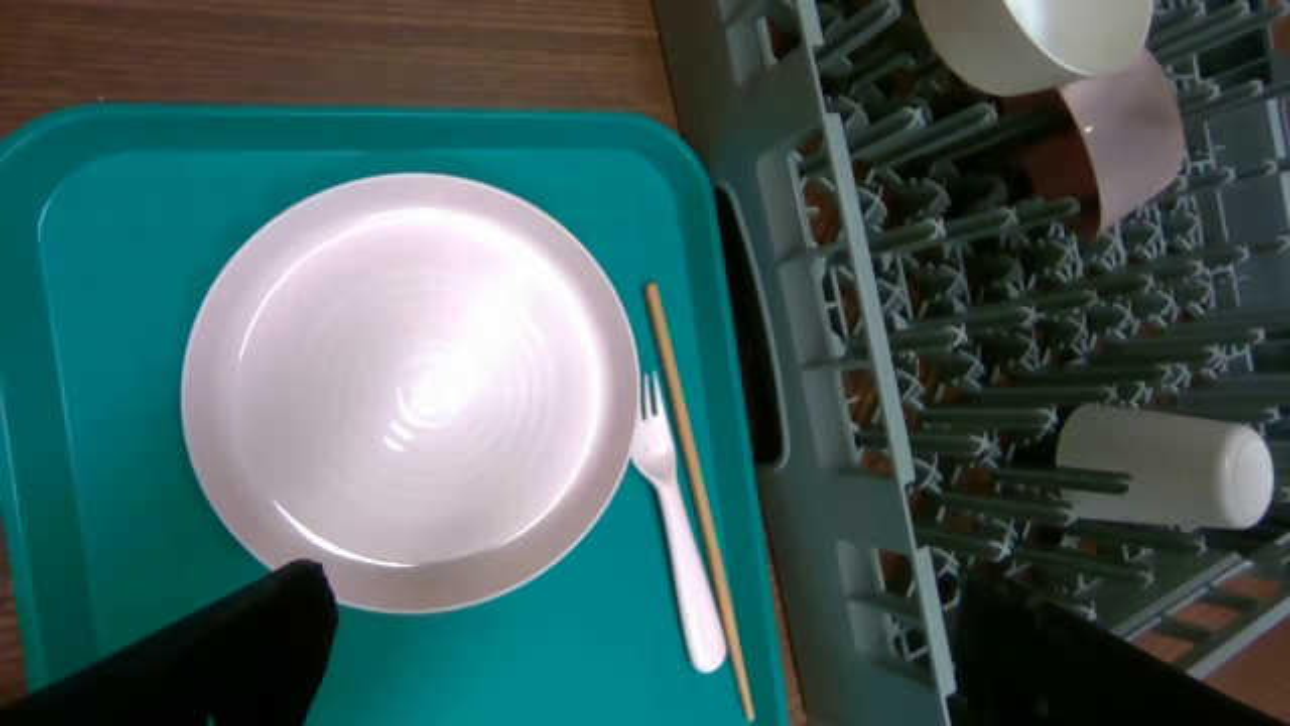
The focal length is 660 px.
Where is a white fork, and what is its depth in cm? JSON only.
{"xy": [652, 442], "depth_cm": 33.0}
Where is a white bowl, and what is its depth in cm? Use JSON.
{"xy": [1018, 47], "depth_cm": 27.2}
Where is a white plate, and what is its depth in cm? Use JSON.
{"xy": [414, 376], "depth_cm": 29.0}
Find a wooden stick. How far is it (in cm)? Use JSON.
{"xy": [652, 289], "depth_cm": 33.8}
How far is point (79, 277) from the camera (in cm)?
24.8
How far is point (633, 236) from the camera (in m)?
0.341
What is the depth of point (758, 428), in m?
0.347
